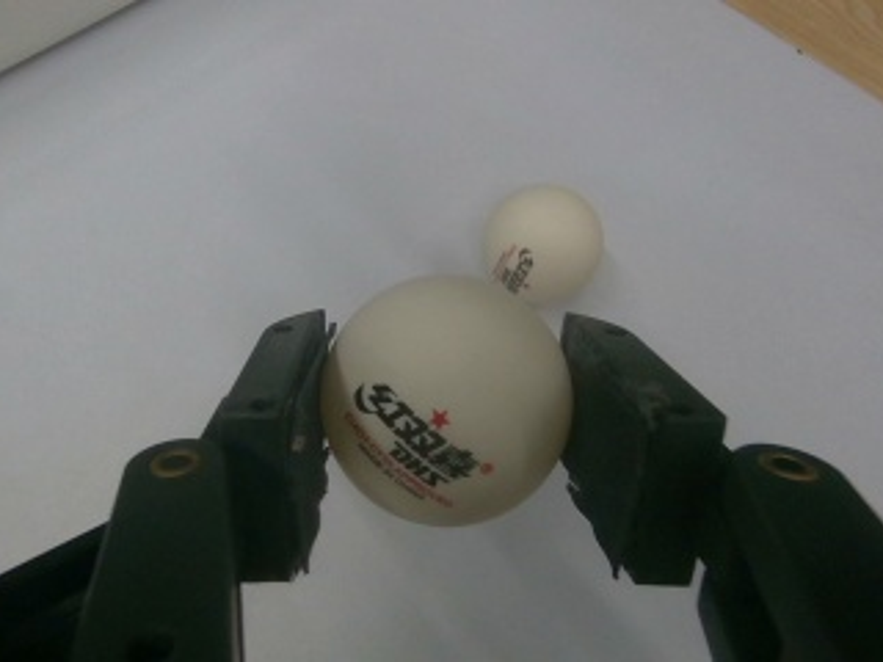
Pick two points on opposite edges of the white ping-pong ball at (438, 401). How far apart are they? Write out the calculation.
Real size ≈ 3.2 cm
Edges: (324, 401), (567, 401)
Apparent size = 567 - 324 = 243 px
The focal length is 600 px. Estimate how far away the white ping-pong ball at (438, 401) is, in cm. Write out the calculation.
Depth = focal length * real size / apparent size = 600 * 3.2 / 243 = 7.9 cm
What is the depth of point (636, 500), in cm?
6.4
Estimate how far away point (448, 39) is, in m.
0.272
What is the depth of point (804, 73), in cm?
26.7
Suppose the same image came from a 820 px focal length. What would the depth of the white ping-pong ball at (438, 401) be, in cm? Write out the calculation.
Depth = focal length * real size / apparent size = 820 * 3.2 / 243 = 10.8 cm
